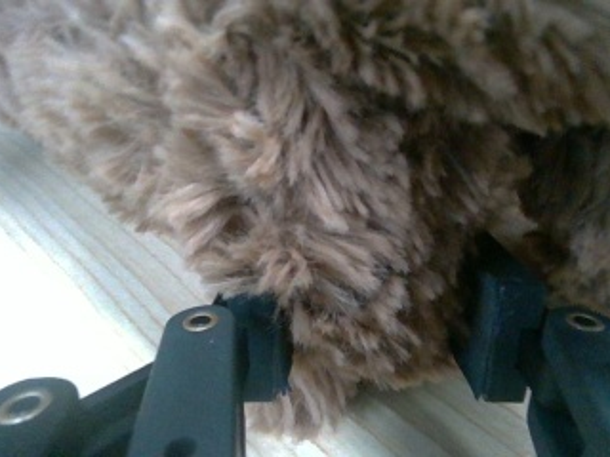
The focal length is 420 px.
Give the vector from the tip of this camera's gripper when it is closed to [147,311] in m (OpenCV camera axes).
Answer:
(-0.068, 0.021, 0.029)

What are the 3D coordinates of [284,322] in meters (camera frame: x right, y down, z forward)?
(-0.004, 0.017, 0.076)

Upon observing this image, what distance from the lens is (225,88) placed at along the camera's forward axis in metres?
0.07

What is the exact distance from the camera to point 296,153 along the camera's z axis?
6.8 centimetres

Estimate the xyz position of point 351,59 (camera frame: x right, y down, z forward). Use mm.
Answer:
(7, -25, 61)

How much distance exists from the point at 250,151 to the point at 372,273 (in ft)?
0.10

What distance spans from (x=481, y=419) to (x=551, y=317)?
3.8cm

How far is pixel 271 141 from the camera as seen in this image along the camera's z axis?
2.70 inches

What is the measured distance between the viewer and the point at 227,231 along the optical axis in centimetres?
7.7

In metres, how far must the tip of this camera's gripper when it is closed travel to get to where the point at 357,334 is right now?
0.04

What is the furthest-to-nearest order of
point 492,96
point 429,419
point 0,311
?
1. point 0,311
2. point 429,419
3. point 492,96

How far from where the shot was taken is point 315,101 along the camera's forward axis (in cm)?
6.5

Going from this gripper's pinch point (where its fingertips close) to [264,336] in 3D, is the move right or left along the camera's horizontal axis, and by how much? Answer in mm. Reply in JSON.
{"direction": "left", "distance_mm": 23}

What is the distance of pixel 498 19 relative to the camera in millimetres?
55

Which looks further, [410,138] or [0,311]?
[0,311]

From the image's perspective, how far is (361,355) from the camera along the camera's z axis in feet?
0.24

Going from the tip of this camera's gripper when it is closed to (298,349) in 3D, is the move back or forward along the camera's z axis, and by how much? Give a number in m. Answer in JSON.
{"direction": "back", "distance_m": 0.034}

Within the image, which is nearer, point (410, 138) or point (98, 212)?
point (410, 138)

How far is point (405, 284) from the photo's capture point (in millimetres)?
71

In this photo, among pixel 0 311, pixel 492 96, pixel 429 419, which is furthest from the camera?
pixel 0 311

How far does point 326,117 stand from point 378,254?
0.02m

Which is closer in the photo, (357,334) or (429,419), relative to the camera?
(357,334)

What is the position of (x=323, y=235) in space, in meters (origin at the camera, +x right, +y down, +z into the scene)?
(0.003, 0.001, 0.071)

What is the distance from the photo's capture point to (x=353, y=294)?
7.2cm

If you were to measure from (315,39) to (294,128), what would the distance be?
14 millimetres

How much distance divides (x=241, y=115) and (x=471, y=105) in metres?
0.04

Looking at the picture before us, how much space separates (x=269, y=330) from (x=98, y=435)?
29mm
